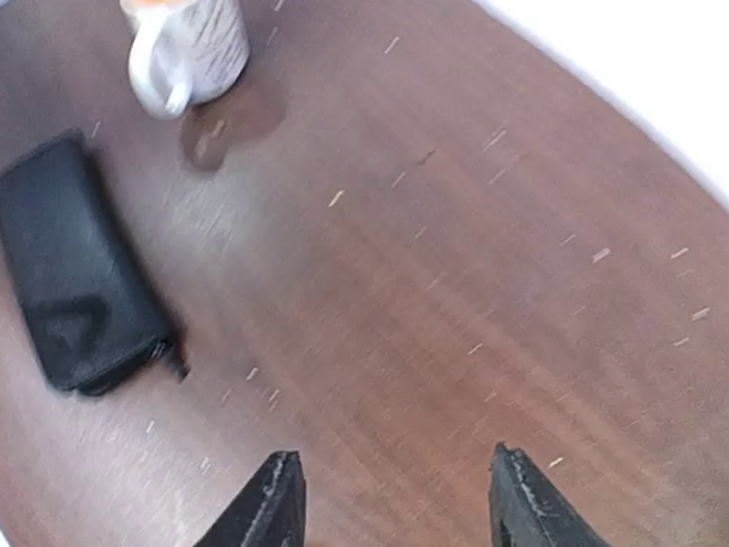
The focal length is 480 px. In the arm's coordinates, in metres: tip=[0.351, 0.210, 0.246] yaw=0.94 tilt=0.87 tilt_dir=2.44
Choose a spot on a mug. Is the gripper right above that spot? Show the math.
Mug: at (204, 36)
Going straight down, the gripper lands at: (371, 448)
Error right in the image ~ -0.139 m
Error up in the image ~ 0.297 m
Image right, in the arm's axes = (cos(yaw), sin(yaw)) = (cos(0.94), sin(0.94)) = (0.590, 0.808)
Image up, in the arm's axes = (-sin(yaw), cos(yaw)) = (-0.808, 0.590)
Move = error right * image right + error up * image up = -0.139 * (0.590, 0.808) + 0.297 * (-0.808, 0.590) = (-0.322, 0.063) m
Target = tip + move = (0.351, 0.210) + (-0.322, 0.063) = (0.029, 0.273) m
Distance to move = sqrt((-0.322)**2 + 0.063**2) = 0.328 m
Lined up (within 0.02 m)? 0.328 >= 0.02, so no
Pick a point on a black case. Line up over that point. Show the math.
Black case: at (96, 322)
Going straight down, the gripper lands at: (371, 448)
Error right in the image ~ -0.198 m
Error up in the image ~ 0.073 m
Image right, in the arm's axes = (cos(yaw), sin(yaw)) = (cos(0.94), sin(0.94)) = (0.590, 0.808)
Image up, in the arm's axes = (-sin(yaw), cos(yaw)) = (-0.808, 0.590)
Move = error right * image right + error up * image up = -0.198 * (0.590, 0.808) + 0.073 * (-0.808, 0.590) = (-0.176, -0.117) m
Target = tip + move = (0.351, 0.210) + (-0.176, -0.117) = (0.175, 0.093) m
Distance to move = sqrt((-0.176)**2 + (-0.117)**2) = 0.211 m
Lined up before moving (within 0.02 m)? 0.211 >= 0.02, so no
